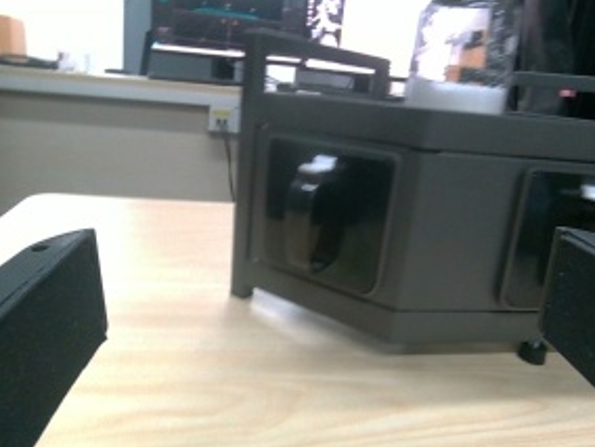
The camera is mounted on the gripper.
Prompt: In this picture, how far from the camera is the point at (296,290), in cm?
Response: 26.6 centimetres.

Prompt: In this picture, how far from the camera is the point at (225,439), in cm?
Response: 17.6 centimetres.

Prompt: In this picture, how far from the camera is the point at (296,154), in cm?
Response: 24.2 centimetres.

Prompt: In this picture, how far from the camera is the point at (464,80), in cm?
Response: 25.3 centimetres.

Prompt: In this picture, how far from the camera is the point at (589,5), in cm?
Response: 133.1 centimetres.

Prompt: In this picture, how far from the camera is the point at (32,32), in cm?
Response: 365.4 centimetres.

